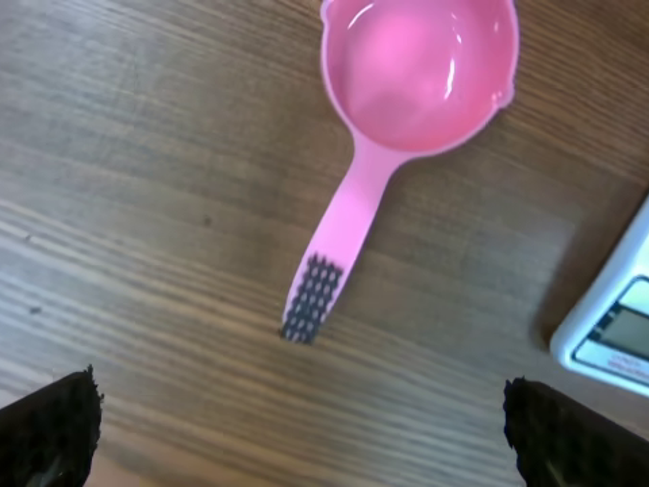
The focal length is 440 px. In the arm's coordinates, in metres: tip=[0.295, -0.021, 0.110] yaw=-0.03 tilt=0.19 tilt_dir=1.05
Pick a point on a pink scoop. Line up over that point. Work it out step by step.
Pink scoop: pixel (418, 54)
Spot straight below the gripper: (288, 243)
Offset right in the image ≈ 0.055 m
Offset up in the image ≈ 0.085 m
Image right, in the arm's axes = (cos(yaw), sin(yaw)) = (cos(-0.03), sin(-0.03)) = (1.000, -0.030)
Image up, in the arm's axes = (-sin(yaw), cos(yaw)) = (0.030, 1.000)
Move = offset right * image right + offset up * image up = 0.055 * (1.000, -0.030) + 0.085 * (0.030, 1.000) = (0.058, 0.083) m
New position = tip + move = (0.295, -0.021) + (0.058, 0.083) = (0.353, 0.062) m
Distance to move = sqrt(0.058^2 + 0.083^2) = 0.101 m
Lined up already (within 0.02 m)? 0.101 >= 0.02, so no
